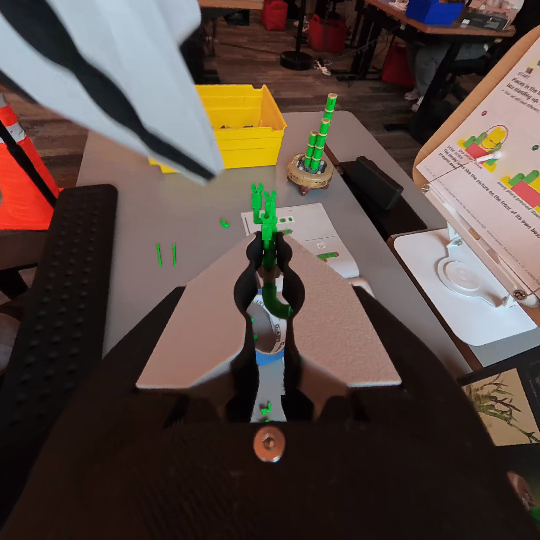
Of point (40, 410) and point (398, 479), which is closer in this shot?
point (398, 479)

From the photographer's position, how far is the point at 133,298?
416 millimetres

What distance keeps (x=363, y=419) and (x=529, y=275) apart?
0.37m

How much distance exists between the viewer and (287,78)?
2734 millimetres

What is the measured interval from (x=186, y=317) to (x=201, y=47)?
1955 mm

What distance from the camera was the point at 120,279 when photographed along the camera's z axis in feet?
1.42

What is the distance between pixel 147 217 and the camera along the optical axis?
1.684 feet

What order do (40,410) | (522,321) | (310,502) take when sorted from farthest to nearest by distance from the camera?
(522,321)
(40,410)
(310,502)

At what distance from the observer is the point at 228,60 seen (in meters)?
2.86

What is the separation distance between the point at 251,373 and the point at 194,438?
1.062 feet

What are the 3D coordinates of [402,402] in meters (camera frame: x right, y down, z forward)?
(0.030, 0.030, 0.062)

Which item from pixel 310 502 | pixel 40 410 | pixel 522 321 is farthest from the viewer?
pixel 522 321

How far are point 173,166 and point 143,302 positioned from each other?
36.6cm

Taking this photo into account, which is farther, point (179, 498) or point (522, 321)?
point (522, 321)

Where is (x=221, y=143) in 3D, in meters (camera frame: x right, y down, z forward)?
(-0.102, -0.270, 0.556)

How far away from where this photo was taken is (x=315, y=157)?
53.1 centimetres

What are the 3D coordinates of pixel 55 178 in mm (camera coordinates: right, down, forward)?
(-1278, -553, 1589)

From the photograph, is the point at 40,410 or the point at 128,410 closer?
the point at 128,410

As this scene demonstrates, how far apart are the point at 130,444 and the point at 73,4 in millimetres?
106

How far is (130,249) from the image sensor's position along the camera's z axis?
46.9cm

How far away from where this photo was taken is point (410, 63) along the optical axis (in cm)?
236.1

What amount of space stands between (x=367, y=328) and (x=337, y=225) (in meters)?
0.48

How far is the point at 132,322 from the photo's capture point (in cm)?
39.6
